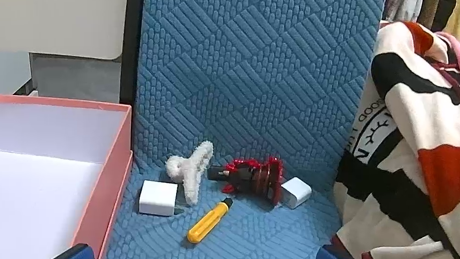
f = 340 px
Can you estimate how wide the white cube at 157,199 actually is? about 5.3 centimeters
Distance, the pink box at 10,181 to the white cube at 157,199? about 26.5 centimeters
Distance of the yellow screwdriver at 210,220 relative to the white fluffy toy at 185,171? about 10.0 centimeters
